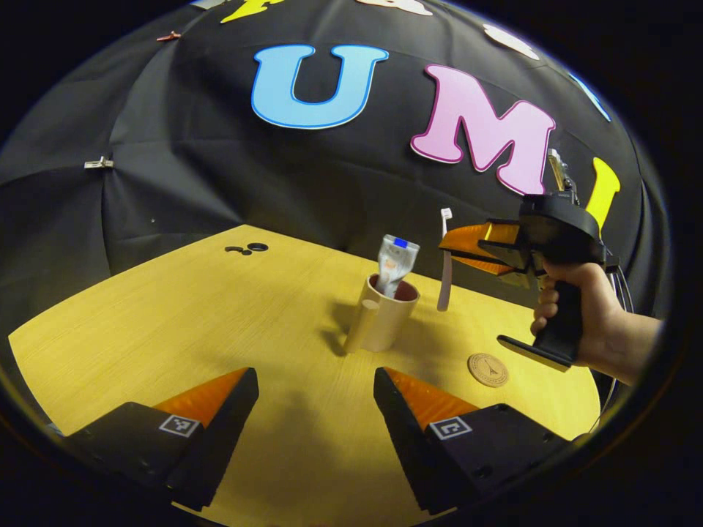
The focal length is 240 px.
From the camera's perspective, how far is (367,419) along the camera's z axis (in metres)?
0.207

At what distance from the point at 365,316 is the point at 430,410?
0.167 m

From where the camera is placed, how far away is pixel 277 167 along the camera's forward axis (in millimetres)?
525

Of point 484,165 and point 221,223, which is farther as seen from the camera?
point 221,223

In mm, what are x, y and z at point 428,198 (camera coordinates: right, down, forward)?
(180, -169, 505)

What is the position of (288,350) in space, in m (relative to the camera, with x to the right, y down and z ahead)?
(-0.080, 0.130, 0.278)

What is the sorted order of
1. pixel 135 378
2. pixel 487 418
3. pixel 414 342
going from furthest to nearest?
1. pixel 414 342
2. pixel 135 378
3. pixel 487 418

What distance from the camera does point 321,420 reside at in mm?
193

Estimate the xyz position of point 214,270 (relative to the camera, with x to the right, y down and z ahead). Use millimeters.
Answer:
(-264, 14, 399)

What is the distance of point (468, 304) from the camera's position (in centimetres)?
52.9

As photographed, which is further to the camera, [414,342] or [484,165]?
[484,165]

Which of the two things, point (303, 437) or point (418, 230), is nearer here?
point (303, 437)

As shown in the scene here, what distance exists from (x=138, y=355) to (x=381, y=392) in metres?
0.279

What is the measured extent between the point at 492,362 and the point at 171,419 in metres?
0.459

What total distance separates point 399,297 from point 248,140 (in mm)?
547

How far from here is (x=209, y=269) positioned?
1.299 feet

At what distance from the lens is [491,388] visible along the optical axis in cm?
27.9

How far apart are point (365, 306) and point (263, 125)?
53.0 centimetres

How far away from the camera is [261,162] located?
520 mm

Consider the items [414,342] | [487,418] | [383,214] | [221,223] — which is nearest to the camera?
[487,418]

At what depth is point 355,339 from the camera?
26.9 centimetres

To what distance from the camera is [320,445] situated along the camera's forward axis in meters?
0.163

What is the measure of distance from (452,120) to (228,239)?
63.2 centimetres
